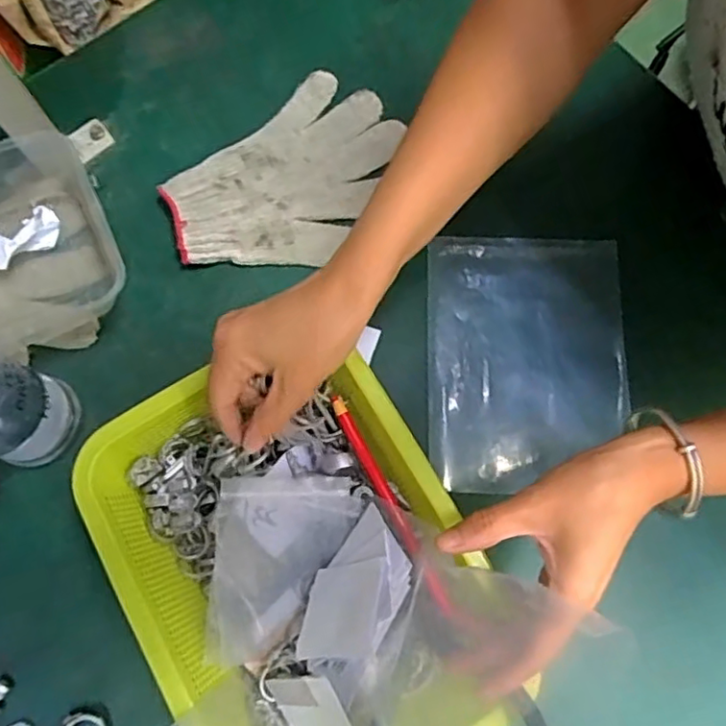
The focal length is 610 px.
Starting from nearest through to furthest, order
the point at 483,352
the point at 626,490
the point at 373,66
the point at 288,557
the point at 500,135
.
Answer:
the point at 626,490
the point at 500,135
the point at 288,557
the point at 483,352
the point at 373,66

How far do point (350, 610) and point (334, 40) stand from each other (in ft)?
1.514

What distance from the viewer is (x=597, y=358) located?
1.511ft

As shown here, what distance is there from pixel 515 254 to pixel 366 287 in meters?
0.201

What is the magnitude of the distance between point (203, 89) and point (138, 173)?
0.096 metres

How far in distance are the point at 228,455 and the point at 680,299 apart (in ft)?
1.263

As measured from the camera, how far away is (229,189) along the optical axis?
49.3 cm

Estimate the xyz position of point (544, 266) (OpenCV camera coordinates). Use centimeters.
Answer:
(14.4, -7.7, 48.3)

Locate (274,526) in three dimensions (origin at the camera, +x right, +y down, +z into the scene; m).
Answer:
(-0.056, 0.103, 0.383)

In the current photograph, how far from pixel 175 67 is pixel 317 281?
0.330m

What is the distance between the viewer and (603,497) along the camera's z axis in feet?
0.992

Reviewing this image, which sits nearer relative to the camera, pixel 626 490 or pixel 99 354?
pixel 626 490

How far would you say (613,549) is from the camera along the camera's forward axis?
30.2 cm

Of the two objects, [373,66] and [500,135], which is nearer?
[500,135]

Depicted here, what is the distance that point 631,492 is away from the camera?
1.005ft

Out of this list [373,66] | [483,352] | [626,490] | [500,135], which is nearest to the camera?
[626,490]

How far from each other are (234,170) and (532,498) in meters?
0.349

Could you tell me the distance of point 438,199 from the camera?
13.19 inches

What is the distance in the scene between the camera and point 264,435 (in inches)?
13.88

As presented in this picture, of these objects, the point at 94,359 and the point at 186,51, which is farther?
the point at 186,51

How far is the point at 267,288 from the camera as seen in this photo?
484 millimetres

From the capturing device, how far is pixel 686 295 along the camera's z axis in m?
0.501

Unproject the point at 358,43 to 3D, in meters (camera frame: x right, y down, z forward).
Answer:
(-0.004, -0.280, 0.533)
